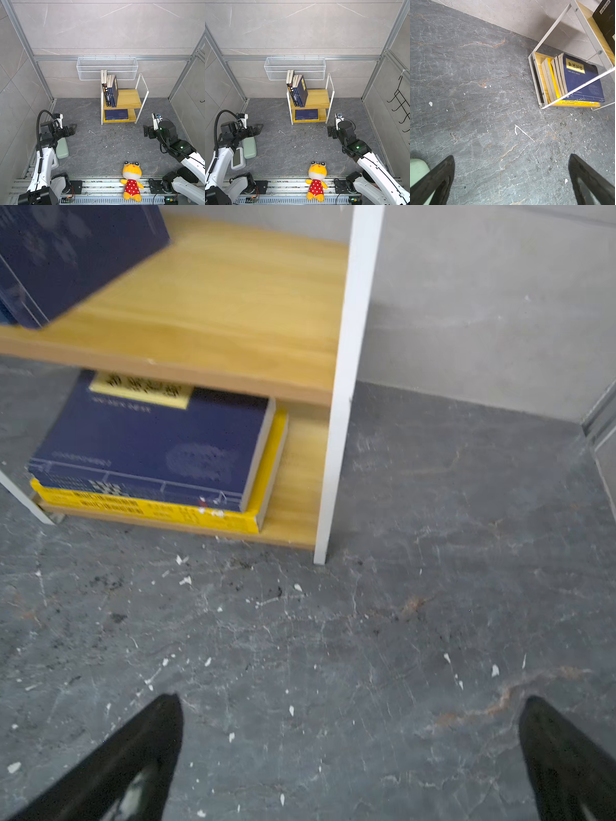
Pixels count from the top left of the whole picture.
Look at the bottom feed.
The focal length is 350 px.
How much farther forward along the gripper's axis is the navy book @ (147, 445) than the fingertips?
Around 24.6 cm to go.
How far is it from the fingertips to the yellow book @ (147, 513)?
Close to 30.6 cm.
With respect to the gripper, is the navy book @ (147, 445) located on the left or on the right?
Going by the photo, left.
